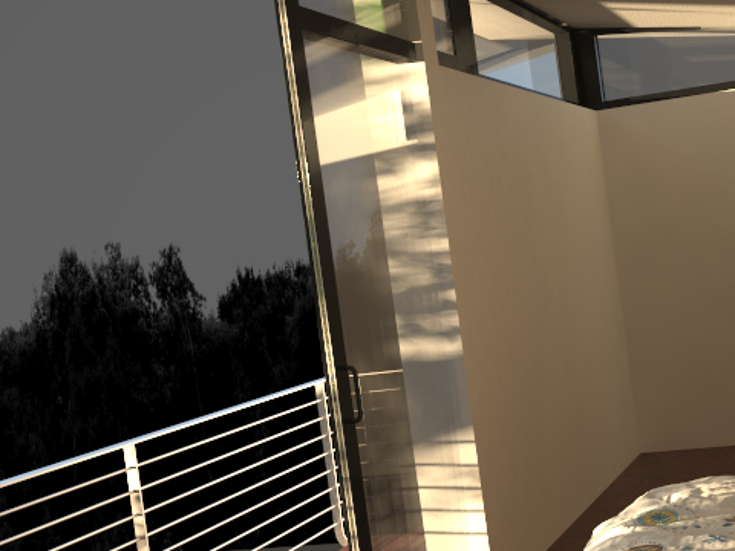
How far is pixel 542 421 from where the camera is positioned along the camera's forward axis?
5.78 metres

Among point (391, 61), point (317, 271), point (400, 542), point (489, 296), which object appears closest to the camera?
point (317, 271)

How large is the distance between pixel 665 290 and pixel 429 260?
315 centimetres

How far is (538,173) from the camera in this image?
622 cm

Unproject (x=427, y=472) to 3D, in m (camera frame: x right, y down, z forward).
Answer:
(0.20, 0.65, 4.50)

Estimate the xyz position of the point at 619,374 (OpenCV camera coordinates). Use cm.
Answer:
(139, 54, 737)

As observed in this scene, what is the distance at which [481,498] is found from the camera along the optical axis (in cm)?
489

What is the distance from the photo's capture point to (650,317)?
7.59 metres

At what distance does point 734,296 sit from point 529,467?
8.05 feet

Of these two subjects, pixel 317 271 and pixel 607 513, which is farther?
pixel 607 513

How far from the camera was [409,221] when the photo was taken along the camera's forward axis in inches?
182

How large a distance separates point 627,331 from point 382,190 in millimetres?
3577

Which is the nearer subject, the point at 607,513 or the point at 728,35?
the point at 607,513

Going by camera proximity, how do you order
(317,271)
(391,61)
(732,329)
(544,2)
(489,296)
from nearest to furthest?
1. (317,271)
2. (391,61)
3. (489,296)
4. (544,2)
5. (732,329)

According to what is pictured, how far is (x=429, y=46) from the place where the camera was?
4.95 metres

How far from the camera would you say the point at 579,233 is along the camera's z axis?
22.5ft

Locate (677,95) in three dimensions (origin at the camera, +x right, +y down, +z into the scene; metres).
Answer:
(1.75, -1.02, 7.53)

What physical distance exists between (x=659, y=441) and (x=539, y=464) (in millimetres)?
2177

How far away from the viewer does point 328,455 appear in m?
6.36

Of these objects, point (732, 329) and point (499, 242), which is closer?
point (499, 242)

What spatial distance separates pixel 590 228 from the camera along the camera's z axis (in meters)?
7.12

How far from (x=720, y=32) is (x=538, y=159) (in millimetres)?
1863

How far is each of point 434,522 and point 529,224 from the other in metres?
1.87
